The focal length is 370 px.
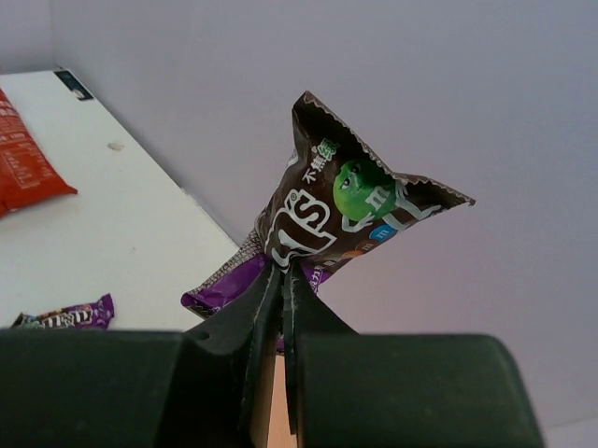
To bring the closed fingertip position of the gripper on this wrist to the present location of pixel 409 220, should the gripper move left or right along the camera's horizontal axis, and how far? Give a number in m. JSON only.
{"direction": "right", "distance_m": 0.043}

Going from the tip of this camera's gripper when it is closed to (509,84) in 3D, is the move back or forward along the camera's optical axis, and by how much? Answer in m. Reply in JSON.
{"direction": "forward", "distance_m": 0.238}

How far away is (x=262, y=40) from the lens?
1.774 ft

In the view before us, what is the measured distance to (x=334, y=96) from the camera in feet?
1.670

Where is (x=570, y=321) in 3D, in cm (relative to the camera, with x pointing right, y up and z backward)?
(33.1, -11.3, -44.2)

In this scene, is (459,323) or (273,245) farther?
(459,323)

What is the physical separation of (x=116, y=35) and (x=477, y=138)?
0.709 m

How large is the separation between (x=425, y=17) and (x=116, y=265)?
59.2 cm

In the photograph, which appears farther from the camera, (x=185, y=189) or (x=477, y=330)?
(x=185, y=189)

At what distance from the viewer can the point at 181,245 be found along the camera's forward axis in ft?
2.334

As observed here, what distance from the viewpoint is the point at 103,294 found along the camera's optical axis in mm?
590

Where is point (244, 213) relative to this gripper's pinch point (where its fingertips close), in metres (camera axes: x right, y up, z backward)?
(-0.102, 0.049, -0.574)

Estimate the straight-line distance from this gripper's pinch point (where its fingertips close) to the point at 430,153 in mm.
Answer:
377

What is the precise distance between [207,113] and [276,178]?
18.1 centimetres

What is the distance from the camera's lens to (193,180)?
30.52 inches

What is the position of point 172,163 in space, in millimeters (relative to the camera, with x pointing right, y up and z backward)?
(-276, 143, -794)

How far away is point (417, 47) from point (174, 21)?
43.1cm

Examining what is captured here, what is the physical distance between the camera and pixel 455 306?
52.7 centimetres

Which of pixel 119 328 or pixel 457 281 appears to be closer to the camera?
pixel 457 281

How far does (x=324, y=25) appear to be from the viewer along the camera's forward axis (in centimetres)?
47.9

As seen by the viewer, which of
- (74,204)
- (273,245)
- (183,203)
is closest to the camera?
(273,245)

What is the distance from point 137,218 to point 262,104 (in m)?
0.330

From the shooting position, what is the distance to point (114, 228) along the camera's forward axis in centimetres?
67.0

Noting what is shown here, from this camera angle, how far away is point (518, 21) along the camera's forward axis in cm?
36.3

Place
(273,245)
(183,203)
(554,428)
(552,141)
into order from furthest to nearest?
(183,203) → (554,428) → (552,141) → (273,245)

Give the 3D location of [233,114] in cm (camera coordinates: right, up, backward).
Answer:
(-11.5, 20.1, -63.5)

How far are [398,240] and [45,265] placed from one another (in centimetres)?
55.5
